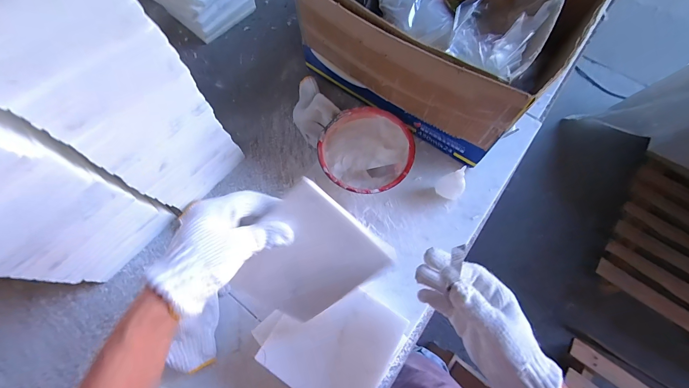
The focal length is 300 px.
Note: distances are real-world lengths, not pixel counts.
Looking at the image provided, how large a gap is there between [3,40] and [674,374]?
183.1 centimetres

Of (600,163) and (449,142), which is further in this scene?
(600,163)

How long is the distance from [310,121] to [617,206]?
1.298m

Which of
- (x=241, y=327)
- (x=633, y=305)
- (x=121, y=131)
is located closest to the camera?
(x=121, y=131)

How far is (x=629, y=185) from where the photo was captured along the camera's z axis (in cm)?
117.1

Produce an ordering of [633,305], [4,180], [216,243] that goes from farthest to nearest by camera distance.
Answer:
[633,305]
[4,180]
[216,243]

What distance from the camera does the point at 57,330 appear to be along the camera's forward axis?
492mm

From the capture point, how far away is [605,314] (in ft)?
3.685

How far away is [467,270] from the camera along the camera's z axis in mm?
316

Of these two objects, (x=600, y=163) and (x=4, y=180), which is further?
(x=600, y=163)

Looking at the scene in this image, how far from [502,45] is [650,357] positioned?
1.364 m

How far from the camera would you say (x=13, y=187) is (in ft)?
0.986

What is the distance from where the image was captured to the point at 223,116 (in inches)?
24.72

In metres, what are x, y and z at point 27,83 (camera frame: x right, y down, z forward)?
(-0.281, -0.098, 0.266)

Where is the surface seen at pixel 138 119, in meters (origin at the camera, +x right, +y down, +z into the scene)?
(-0.251, -0.091, 0.365)

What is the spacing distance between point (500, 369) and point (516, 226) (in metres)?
1.045

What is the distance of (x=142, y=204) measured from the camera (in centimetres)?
46.6

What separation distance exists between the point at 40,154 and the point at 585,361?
1.451m

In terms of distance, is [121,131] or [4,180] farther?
[121,131]

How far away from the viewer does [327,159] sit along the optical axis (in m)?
0.530

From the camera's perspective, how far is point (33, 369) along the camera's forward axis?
475 millimetres

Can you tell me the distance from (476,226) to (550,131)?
152.4 cm

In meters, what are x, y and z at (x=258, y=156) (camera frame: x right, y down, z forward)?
(-0.169, -0.074, 0.591)
